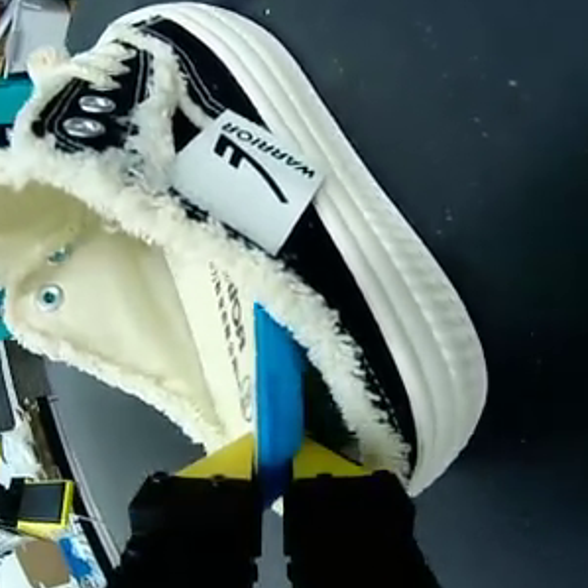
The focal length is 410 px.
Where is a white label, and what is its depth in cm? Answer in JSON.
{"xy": [235, 172], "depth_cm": 10.1}
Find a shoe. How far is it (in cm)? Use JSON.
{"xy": [126, 284], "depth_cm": 14.3}
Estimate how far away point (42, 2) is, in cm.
108.8
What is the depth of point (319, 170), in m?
0.113
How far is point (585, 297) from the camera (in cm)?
8.4
